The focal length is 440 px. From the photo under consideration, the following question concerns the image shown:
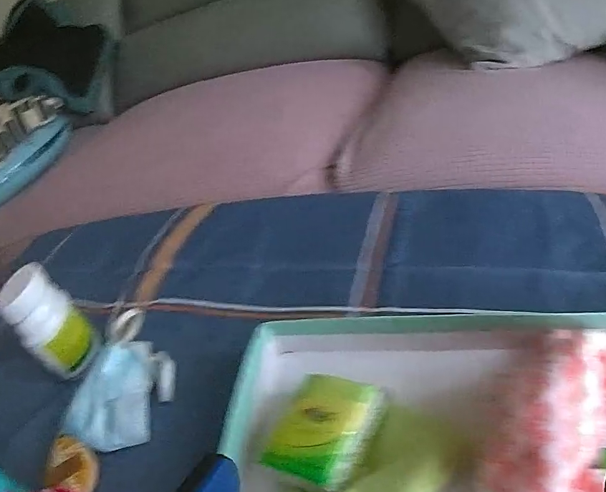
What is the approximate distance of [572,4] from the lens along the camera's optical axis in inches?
21.28

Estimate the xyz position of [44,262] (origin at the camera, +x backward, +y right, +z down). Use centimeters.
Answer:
(-51.7, -35.0, 0.3)

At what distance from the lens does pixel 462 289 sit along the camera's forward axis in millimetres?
287

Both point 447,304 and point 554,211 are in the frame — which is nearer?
point 447,304

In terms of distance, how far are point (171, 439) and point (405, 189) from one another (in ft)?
1.040

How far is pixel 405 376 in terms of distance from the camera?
0.248 meters

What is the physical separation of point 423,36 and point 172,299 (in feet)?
2.454

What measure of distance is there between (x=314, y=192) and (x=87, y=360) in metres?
0.303

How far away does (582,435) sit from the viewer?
0.464 feet

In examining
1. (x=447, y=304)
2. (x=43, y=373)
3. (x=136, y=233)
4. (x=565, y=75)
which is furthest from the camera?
(x=565, y=75)

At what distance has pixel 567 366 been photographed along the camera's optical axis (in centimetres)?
16.0

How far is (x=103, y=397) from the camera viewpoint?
0.277 meters

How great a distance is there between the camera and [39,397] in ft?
1.110

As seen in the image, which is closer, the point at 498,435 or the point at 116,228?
the point at 498,435

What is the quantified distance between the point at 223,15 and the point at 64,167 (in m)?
0.485

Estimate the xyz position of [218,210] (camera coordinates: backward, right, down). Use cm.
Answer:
(-46.6, -9.1, -3.9)

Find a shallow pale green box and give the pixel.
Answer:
[238, 395]

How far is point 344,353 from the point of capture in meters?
0.274
